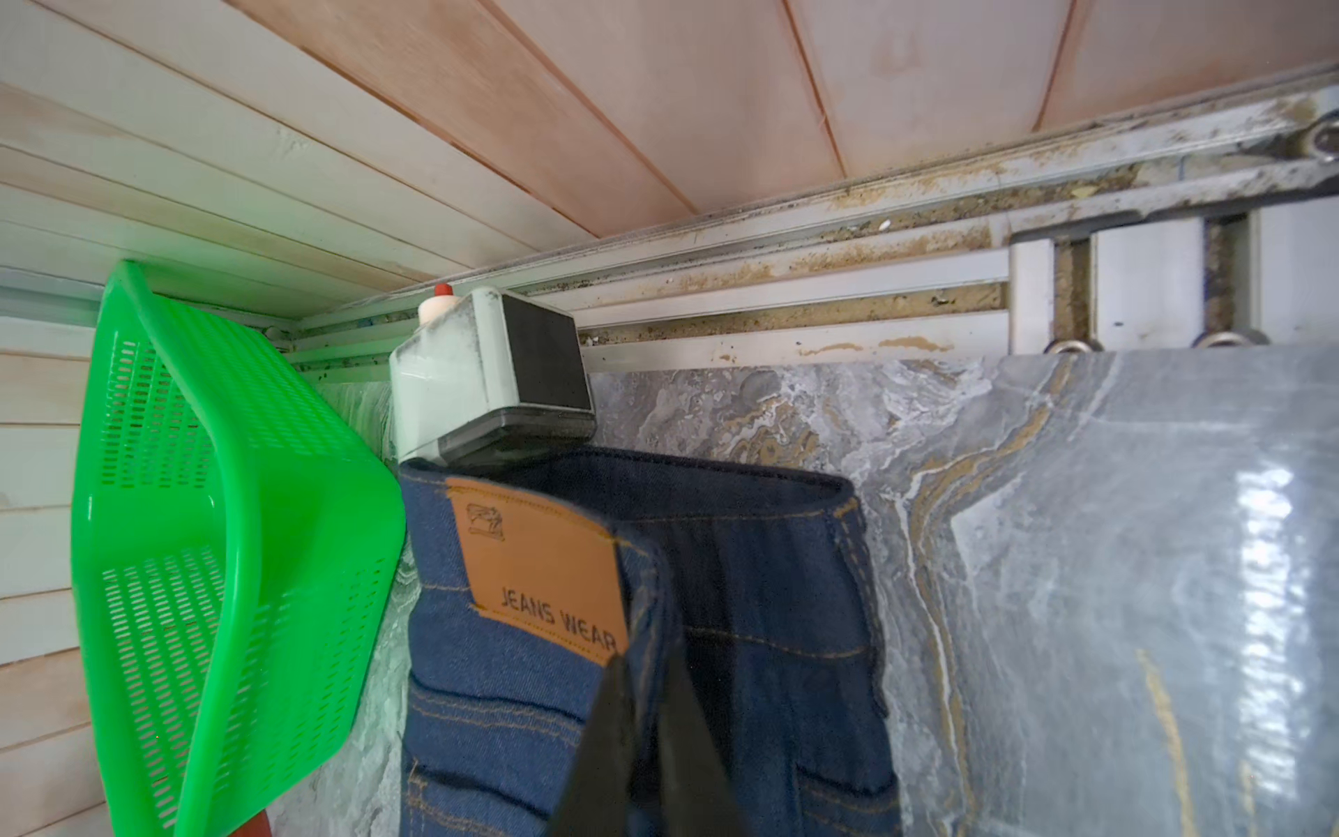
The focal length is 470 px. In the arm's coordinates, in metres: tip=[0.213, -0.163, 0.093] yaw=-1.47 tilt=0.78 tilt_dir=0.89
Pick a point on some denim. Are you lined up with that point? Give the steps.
Denim: pixel (727, 582)
Going straight down, the gripper lands at: (754, 602)
Gap right in the picture ≈ -0.010 m
Gap up in the picture ≈ 0.003 m
Picture right, in the arm's axes = (cos(yaw), sin(yaw)) = (cos(-1.47), sin(-1.47)) = (0.101, -0.995)
Picture up, in the arm's axes = (-sin(yaw), cos(yaw)) = (0.995, 0.101)
Move = gap right × picture right + gap up × picture up = -0.010 × (0.101, -0.995) + 0.003 × (0.995, 0.101) = (0.002, 0.010) m
Target = tip + move = (0.213, -0.163) + (0.002, 0.010) = (0.215, -0.153) m
Length of the move = √(0.002² + 0.010²) = 0.010 m
Lined up (within 0.02 m)? 0.010 < 0.02, so yes
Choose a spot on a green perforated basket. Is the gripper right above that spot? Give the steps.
Green perforated basket: pixel (239, 533)
Going straight down, the gripper lands at: (754, 602)
Gap right in the picture ≈ -0.194 m
Gap up in the picture ≈ 0.008 m
Picture right, in the arm's axes = (cos(yaw), sin(yaw)) = (cos(-1.47), sin(-1.47)) = (0.101, -0.995)
Picture up, in the arm's axes = (-sin(yaw), cos(yaw)) = (0.995, 0.101)
Move = gap right × picture right + gap up × picture up = -0.194 × (0.101, -0.995) + 0.008 × (0.995, 0.101) = (-0.012, 0.194) m
Target = tip + move = (0.213, -0.163) + (-0.012, 0.194) = (0.201, 0.031) m
Length of the move = √((-0.012)² + 0.194²) = 0.194 m
Lined up (within 0.02 m)? 0.194 ≥ 0.02, so no
